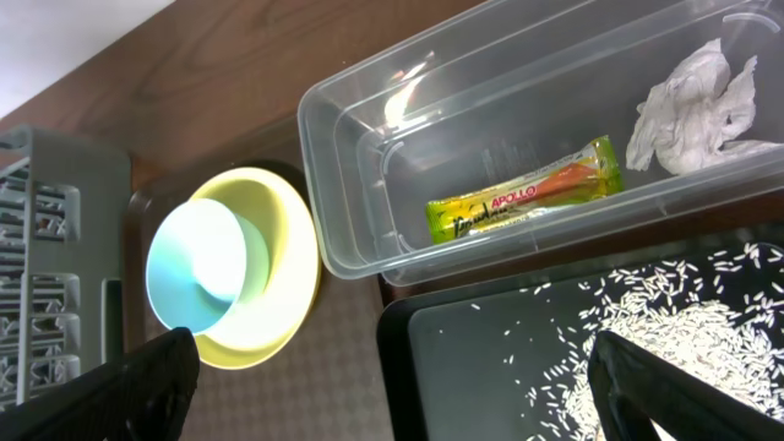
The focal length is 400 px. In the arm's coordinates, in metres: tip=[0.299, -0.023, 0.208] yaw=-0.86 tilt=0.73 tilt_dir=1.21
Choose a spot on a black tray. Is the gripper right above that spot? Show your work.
Black tray: at (491, 355)
Spot straight below the gripper: (504, 320)
Offset right in the picture ≈ -0.010 m
Offset up in the picture ≈ -0.026 m
Picture right, in the arm's axes = (cos(yaw), sin(yaw)) = (cos(-0.86), sin(-0.86)) = (0.652, -0.758)
Picture up, in the arm's axes = (-sin(yaw), cos(yaw)) = (0.758, 0.652)
Move = offset right × picture right + offset up × picture up = -0.010 × (0.652, -0.758) + (-0.026) × (0.758, 0.652) = (-0.026, -0.009) m
New position = tip + move = (0.299, -0.023) + (-0.026, -0.009) = (0.273, -0.032) m
Length of the move = √((-0.026)² + (-0.009)²) = 0.028 m
Lined up (within 0.02 m)? 0.028 ≥ 0.02, so no
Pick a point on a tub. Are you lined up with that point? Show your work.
Tub: at (355, 159)
Spot straight below the gripper: (504, 320)
Offset right in the picture ≈ -0.103 m
Offset up in the picture ≈ 0.122 m
Picture right, in the arm's axes = (cos(yaw), sin(yaw)) = (cos(-0.86), sin(-0.86)) = (0.652, -0.758)
Picture up, in the arm's axes = (-sin(yaw), cos(yaw)) = (0.758, 0.652)
Move = offset right × picture right + offset up × picture up = -0.103 × (0.652, -0.758) + 0.122 × (0.758, 0.652) = (0.025, 0.158) m
New position = tip + move = (0.299, -0.023) + (0.025, 0.158) = (0.324, 0.135) m
Length of the move = √(0.025² + 0.158²) = 0.160 m
Lined up (within 0.02 m)? 0.160 ≥ 0.02, so no
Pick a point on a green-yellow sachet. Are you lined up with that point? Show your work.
Green-yellow sachet: at (527, 201)
Spot straight below the gripper: (504, 320)
Offset right in the picture ≈ 0.021 m
Offset up in the picture ≈ 0.083 m
Picture right, in the arm's axes = (cos(yaw), sin(yaw)) = (cos(-0.86), sin(-0.86)) = (0.652, -0.758)
Picture up, in the arm's axes = (-sin(yaw), cos(yaw)) = (0.758, 0.652)
Move = offset right × picture right + offset up × picture up = 0.021 × (0.652, -0.758) + 0.083 × (0.758, 0.652) = (0.077, 0.038) m
New position = tip + move = (0.299, -0.023) + (0.077, 0.038) = (0.376, 0.015) m
Length of the move = √(0.077² + 0.038²) = 0.086 m
Lined up (within 0.02 m)? 0.086 ≥ 0.02, so no
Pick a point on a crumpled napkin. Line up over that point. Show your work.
Crumpled napkin: at (698, 104)
Spot straight below the gripper: (504, 320)
Offset right in the picture ≈ 0.127 m
Offset up in the picture ≈ 0.136 m
Picture right, in the arm's axes = (cos(yaw), sin(yaw)) = (cos(-0.86), sin(-0.86)) = (0.652, -0.758)
Picture up, in the arm's axes = (-sin(yaw), cos(yaw)) = (0.758, 0.652)
Move = offset right × picture right + offset up × picture up = 0.127 × (0.652, -0.758) + 0.136 × (0.758, 0.652) = (0.186, -0.008) m
New position = tip + move = (0.299, -0.023) + (0.186, -0.008) = (0.485, -0.031) m
Length of the move = √(0.186² + (-0.008)²) = 0.186 m
Lined up to begin with (within 0.02 m)? 0.186 ≥ 0.02, so no
